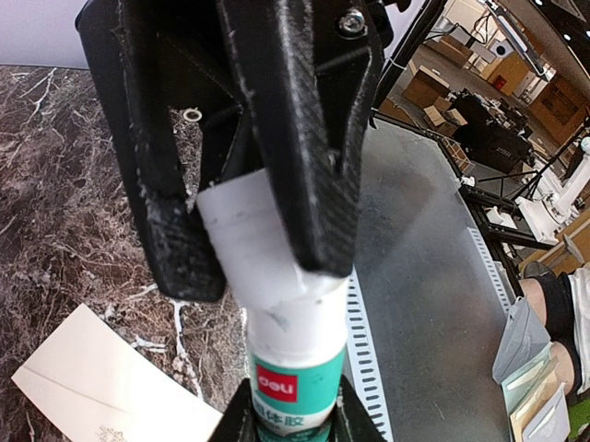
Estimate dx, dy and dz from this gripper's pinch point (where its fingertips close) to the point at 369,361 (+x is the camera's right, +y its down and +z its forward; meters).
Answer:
(0.093, 0.107, 0.245)

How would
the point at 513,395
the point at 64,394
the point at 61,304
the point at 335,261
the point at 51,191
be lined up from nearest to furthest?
the point at 335,261
the point at 64,394
the point at 61,304
the point at 51,191
the point at 513,395

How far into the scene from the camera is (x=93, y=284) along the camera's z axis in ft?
0.911

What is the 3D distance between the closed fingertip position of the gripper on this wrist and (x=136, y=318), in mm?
241

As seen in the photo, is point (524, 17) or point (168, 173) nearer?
point (168, 173)

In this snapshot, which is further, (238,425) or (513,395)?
(513,395)

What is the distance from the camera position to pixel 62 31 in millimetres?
452

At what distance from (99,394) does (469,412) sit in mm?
446

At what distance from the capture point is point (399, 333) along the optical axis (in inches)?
14.82

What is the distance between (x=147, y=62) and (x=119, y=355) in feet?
0.912

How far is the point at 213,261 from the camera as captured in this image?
0.199 ft

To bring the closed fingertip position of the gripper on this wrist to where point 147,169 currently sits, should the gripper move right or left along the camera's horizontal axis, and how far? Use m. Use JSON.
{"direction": "left", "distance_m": 0.026}

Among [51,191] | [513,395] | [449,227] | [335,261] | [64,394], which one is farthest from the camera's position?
[449,227]

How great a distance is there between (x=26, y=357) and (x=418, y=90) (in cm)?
384.1

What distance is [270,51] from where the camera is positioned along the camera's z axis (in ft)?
0.128

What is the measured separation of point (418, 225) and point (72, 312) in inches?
20.86

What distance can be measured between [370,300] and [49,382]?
1.227 feet

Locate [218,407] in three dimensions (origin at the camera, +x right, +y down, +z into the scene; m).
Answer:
(-0.064, 0.171, 0.255)

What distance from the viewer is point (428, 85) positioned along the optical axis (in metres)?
3.142

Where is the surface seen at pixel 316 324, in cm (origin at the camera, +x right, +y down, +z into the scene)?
(0.5, 1.8, 5.5)

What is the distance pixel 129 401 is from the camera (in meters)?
0.225

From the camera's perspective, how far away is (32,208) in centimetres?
29.1

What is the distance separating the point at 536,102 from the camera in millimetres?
3904

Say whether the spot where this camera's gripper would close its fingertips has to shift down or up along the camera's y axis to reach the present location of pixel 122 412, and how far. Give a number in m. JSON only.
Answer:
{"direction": "down", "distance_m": 0.110}

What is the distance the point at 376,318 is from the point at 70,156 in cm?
46.0

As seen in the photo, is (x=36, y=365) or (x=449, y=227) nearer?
(x=36, y=365)

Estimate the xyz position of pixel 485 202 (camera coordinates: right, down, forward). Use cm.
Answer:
(49.5, -5.2, 68.5)
